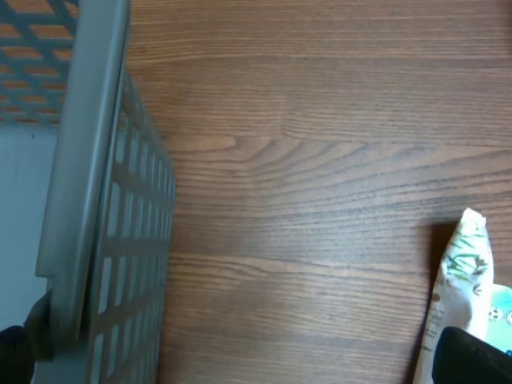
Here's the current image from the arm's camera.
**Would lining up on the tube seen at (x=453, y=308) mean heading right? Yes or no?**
yes

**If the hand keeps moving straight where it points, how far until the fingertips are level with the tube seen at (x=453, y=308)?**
18.7 centimeters

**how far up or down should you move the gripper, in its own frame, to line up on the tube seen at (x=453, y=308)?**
14.5 centimeters down

